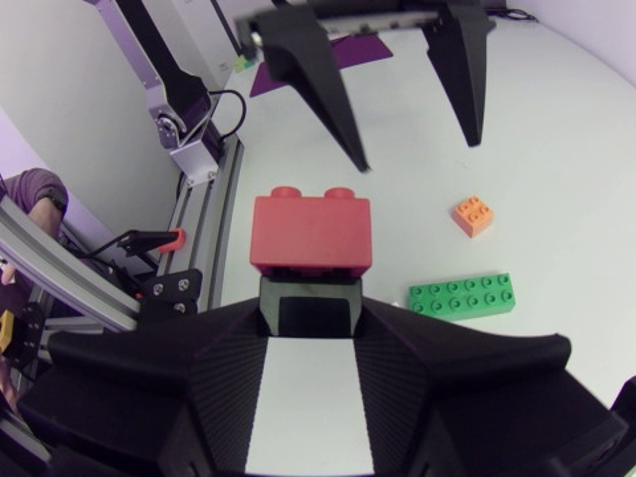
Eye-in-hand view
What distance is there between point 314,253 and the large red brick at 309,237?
roughly 0.004 m
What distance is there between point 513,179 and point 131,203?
roughly 1.618 m
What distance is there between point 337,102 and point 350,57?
roughly 0.600 m
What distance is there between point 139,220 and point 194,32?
roughly 1.873 m
